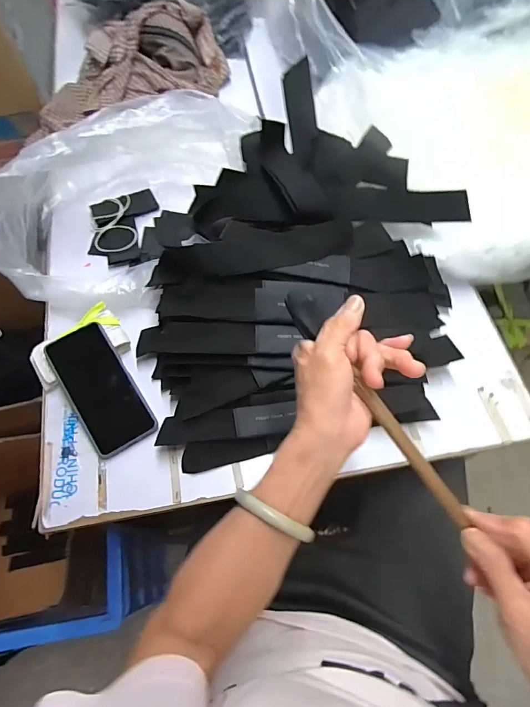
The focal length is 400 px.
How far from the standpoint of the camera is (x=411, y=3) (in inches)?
28.01

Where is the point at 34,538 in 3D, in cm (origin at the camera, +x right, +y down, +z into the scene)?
(-61.7, 49.5, 98.4)

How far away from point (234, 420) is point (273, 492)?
17.1cm

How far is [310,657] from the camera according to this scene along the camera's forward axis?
1.129 feet

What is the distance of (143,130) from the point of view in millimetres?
574

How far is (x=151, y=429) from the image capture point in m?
0.470

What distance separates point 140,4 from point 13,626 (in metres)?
1.143

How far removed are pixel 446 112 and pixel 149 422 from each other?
21.31 inches

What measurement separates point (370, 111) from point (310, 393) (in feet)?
1.480

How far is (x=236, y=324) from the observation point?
465 mm

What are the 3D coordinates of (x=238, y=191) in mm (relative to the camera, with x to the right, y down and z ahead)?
(-42, -234, 598)

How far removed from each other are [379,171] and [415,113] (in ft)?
0.282

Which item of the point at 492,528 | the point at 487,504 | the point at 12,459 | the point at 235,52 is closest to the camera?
the point at 492,528

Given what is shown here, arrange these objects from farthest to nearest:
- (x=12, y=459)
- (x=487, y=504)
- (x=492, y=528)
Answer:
(x=487, y=504)
(x=12, y=459)
(x=492, y=528)

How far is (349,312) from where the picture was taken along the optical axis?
12.44 inches

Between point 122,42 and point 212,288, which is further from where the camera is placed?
point 122,42

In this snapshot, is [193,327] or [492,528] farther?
[193,327]

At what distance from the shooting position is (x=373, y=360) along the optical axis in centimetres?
30.3

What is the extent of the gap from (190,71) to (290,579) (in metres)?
0.873

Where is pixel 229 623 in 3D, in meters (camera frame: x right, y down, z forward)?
(-0.027, 0.204, 0.283)

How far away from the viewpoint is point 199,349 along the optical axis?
1.499 ft

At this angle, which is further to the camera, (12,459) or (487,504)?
(487,504)

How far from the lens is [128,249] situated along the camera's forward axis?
60.5 centimetres
